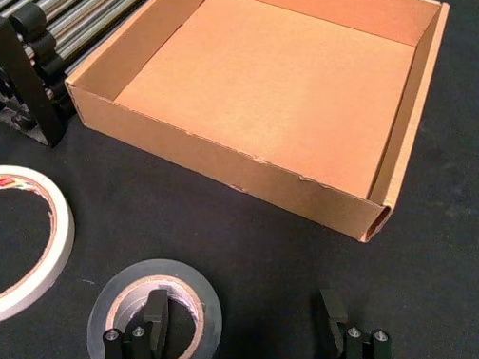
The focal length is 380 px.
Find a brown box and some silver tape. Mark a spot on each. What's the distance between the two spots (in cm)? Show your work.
Brown box: pixel (238, 177), depth ≈ 21.7 cm
Silver tape: pixel (207, 292), depth ≈ 18.0 cm
Offset across the image ≈ 5.9 cm
Depth offset = 21.7 − 18.0 = 3.7 cm
Total distance = √(offset across the image² + depth offset²) = √(5.9² + 3.7²) = 7.0 cm
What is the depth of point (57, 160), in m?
0.240
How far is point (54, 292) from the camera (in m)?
0.193
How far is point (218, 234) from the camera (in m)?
0.212
